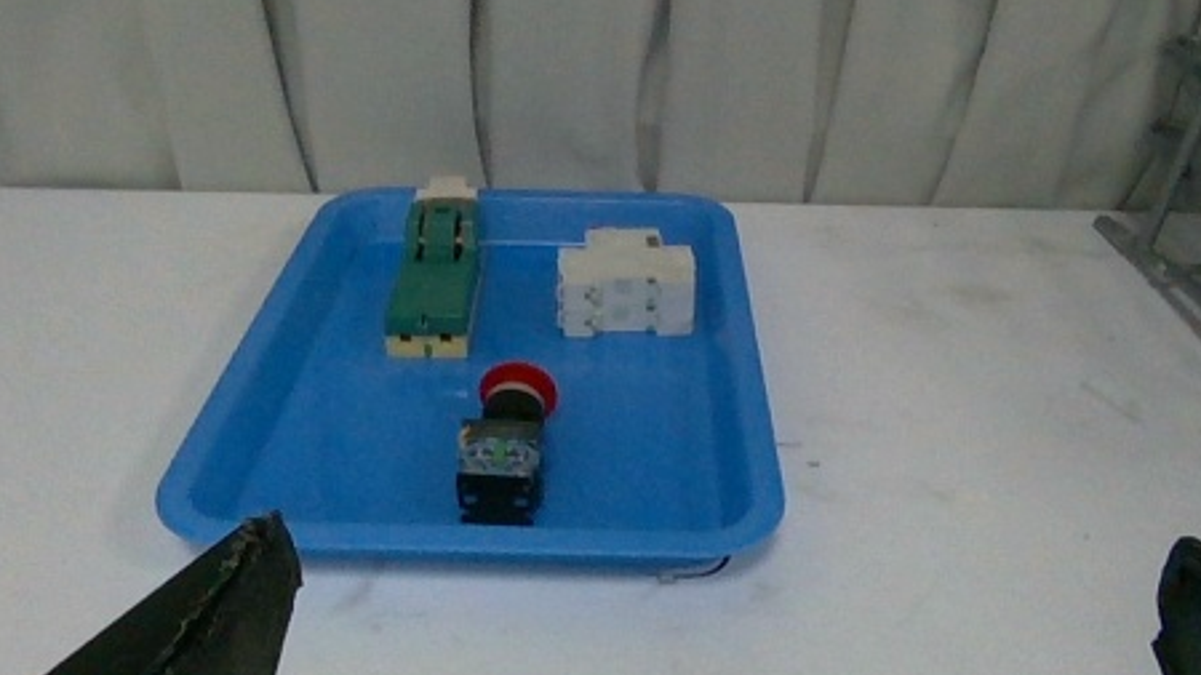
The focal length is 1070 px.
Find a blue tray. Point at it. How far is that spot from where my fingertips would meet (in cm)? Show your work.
Where the fingertips would meet: pixel (706, 527), depth ≈ 10.2 cm
Blue tray: pixel (294, 449), depth ≈ 52.3 cm
Forward = object depth - fingertip depth = 52.3 - 10.2 = 42.1 cm
Right of the fingertips ≈ -16.5 cm
Down from the fingertips ≈ 5.1 cm
Straight-line distance = √(forward² + right² + down²) = √(42.1² + (-16.5)² + 5.1²) = 45.5 cm
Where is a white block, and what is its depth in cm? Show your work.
Position in the image: (631, 289)
Opposite edges: (559, 282), (695, 282)
Size in the image = 695 - 559 = 136 px
Actual size ≈ 7.6 cm
Depth = focal length × actual size / size in the image = 1070 × 7.6 / 136 = 59.8 cm
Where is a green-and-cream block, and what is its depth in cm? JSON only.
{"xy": [433, 270], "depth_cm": 62.4}
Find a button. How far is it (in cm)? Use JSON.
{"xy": [508, 444], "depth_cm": 47.6}
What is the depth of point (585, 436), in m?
0.537
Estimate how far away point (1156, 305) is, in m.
0.654
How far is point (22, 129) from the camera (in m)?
0.729
